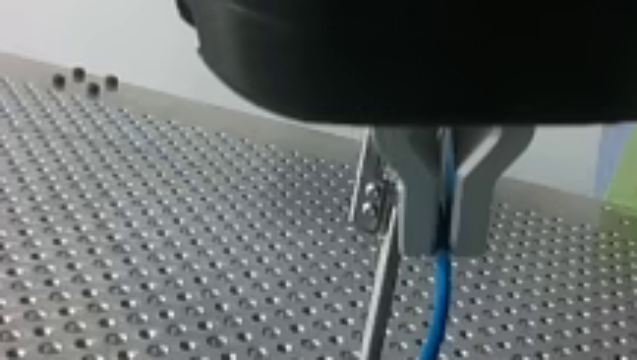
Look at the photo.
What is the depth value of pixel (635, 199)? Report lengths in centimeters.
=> Around 68.9 cm
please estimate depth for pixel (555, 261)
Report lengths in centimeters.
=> Around 56.4 cm
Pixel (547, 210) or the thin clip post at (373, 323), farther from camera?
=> Pixel (547, 210)
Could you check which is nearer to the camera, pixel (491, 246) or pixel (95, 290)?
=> Pixel (95, 290)
